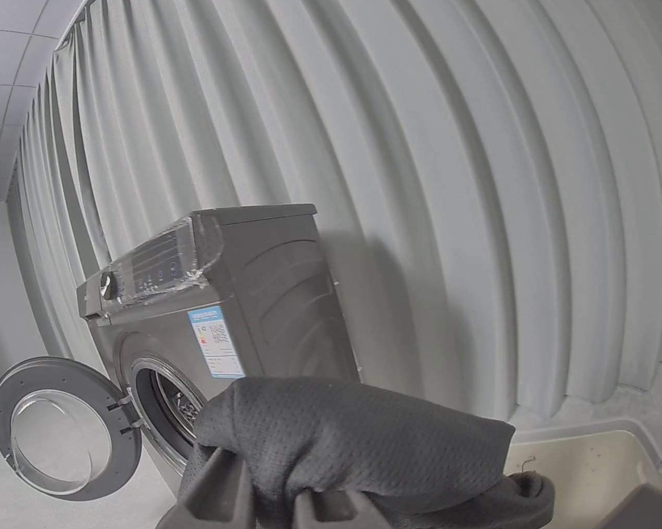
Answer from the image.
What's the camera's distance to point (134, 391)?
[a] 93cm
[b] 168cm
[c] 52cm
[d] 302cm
c
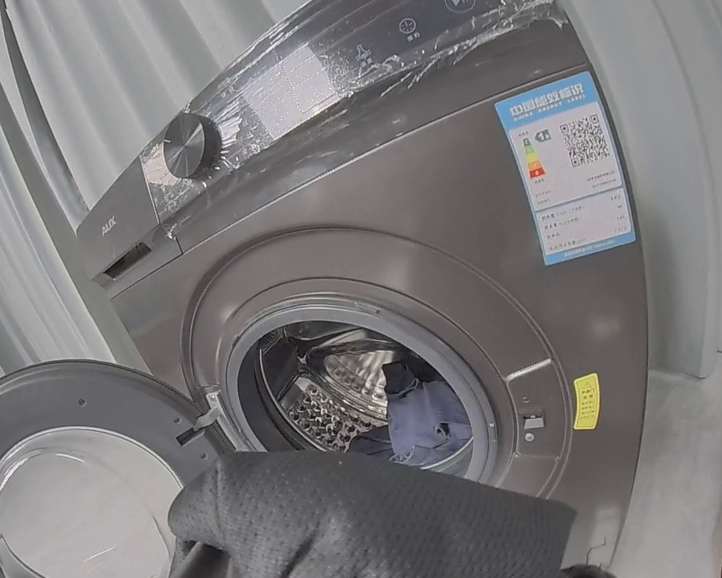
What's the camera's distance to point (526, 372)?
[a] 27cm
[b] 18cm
a
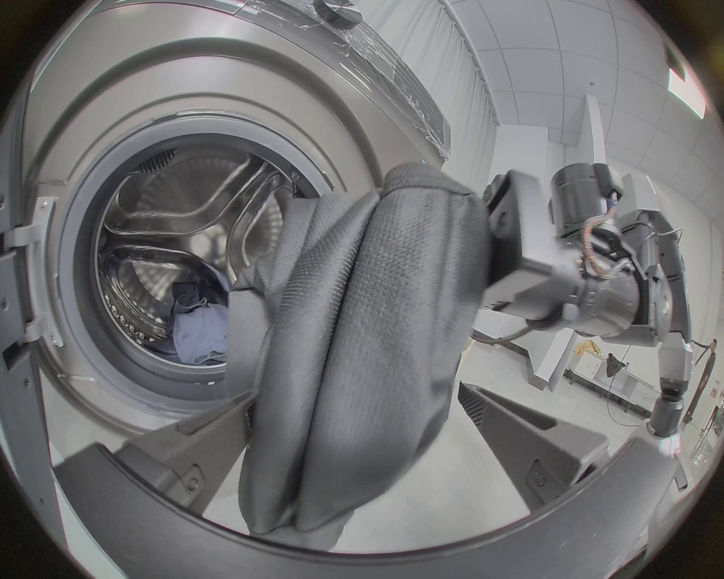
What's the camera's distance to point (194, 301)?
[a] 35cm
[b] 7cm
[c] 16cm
a
